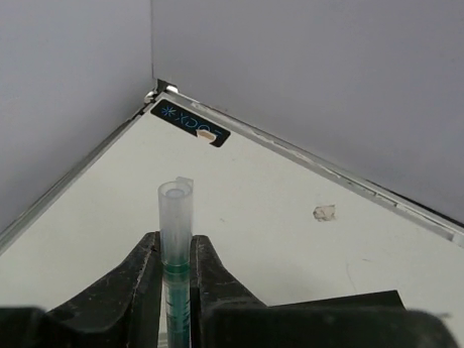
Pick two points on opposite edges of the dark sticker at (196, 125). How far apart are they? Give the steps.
Real size: about 10.9 cm
Opposite edges: (155, 105), (225, 140)
Apparent size = sqrt((225 - 155)^2 + (140 - 105)^2) = 78 px
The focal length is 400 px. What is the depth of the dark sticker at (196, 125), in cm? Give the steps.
Distance from the camera = focal length * real size / apparent size = 400 * 10.9 / 78 = 55.9 cm
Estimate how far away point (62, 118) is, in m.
0.46
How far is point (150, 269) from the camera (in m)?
0.12
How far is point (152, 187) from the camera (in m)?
0.47
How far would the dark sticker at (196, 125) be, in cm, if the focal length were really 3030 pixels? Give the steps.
Distance from the camera = focal length * real size / apparent size = 3030 * 10.9 / 78 = 423.4 cm
